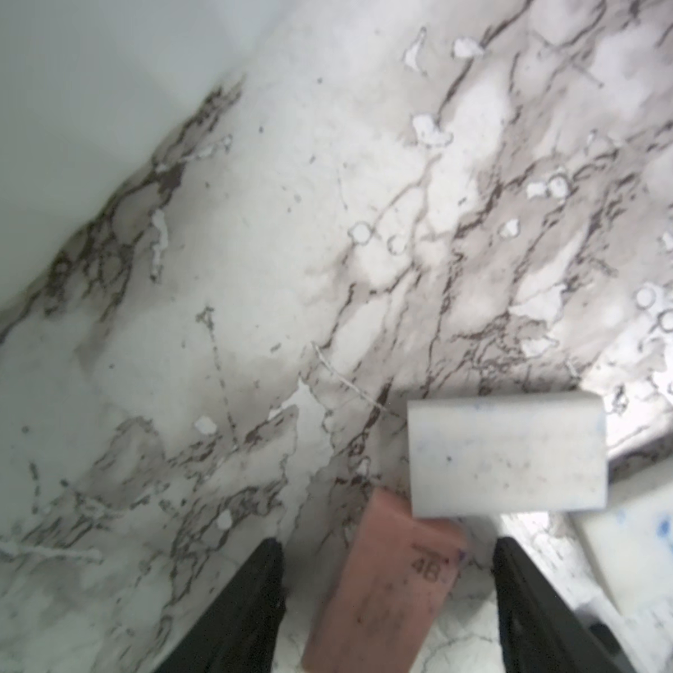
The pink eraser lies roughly 0.015 m from the fingertips.
